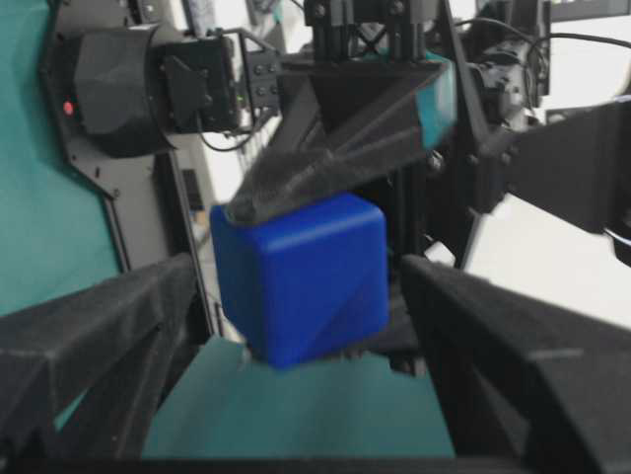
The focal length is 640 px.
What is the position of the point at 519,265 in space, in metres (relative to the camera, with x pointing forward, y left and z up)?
(2.278, -0.738, -0.066)

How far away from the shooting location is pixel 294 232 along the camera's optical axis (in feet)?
0.54

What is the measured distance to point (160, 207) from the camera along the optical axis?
74.3 cm

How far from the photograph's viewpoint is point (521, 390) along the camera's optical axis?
92 mm

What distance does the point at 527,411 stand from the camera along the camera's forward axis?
9.0 centimetres

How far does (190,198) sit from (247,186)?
76.2 cm

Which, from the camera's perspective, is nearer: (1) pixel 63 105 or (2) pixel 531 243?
(1) pixel 63 105

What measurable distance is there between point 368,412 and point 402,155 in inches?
21.38

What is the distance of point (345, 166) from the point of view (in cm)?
18.5

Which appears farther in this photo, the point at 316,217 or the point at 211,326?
the point at 211,326

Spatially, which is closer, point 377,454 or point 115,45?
point 115,45

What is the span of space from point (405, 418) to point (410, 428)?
0.050ft

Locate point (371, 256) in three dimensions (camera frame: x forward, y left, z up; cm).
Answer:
(17.8, -1.7, -0.3)

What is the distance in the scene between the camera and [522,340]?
9.5 cm

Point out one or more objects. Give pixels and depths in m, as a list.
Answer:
- blue cube (301,277): 0.167 m

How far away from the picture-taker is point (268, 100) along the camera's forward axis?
592mm

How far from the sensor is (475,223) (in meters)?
0.26

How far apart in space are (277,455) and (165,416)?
0.472ft
